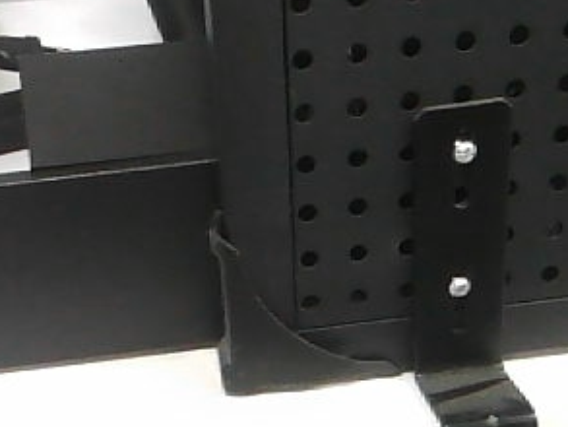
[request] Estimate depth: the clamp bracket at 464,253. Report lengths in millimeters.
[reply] Roughly 308 millimeters
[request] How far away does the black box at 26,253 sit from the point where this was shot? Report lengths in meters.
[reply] Roughly 0.322 meters
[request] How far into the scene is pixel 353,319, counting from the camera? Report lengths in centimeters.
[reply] Roughly 31.5 centimeters
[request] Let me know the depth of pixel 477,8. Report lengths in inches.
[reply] Roughly 11.1 inches
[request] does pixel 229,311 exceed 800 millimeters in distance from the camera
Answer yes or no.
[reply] No
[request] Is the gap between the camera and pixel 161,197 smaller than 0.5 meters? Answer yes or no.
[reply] Yes
